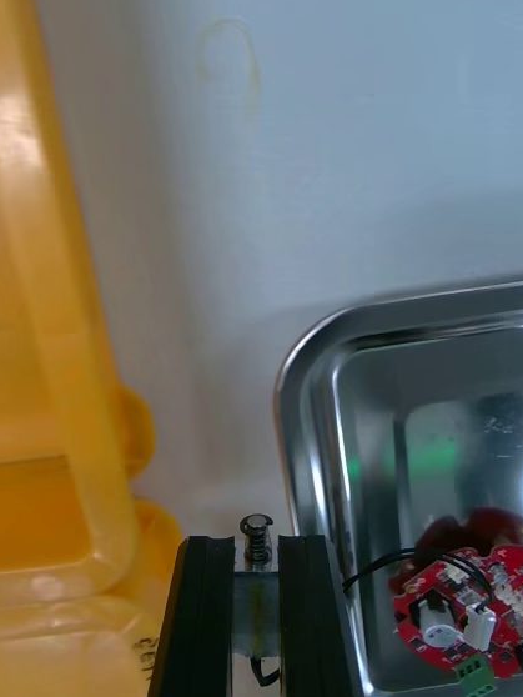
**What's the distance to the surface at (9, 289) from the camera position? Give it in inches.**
7.9

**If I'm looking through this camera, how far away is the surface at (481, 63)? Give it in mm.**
177

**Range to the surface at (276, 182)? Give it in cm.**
19.0

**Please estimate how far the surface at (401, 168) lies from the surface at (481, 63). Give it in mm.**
47

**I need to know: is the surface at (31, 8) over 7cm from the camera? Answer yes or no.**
yes

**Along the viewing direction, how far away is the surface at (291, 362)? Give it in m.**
0.182

